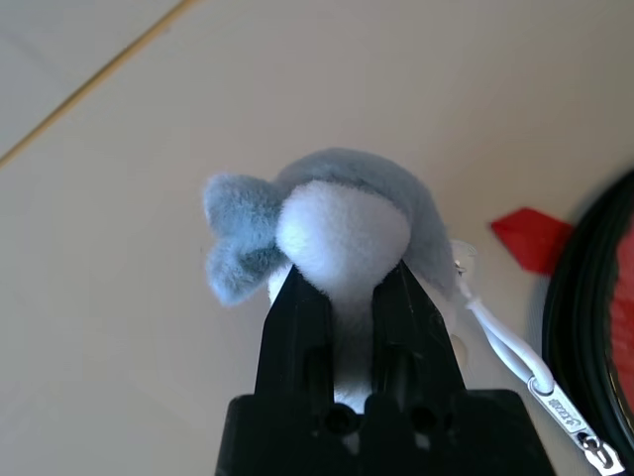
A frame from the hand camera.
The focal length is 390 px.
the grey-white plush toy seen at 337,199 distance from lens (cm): 9.8
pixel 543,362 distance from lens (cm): 15.4
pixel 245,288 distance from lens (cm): 11.1
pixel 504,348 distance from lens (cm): 16.3
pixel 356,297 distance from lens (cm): 9.5
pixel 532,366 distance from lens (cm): 15.4
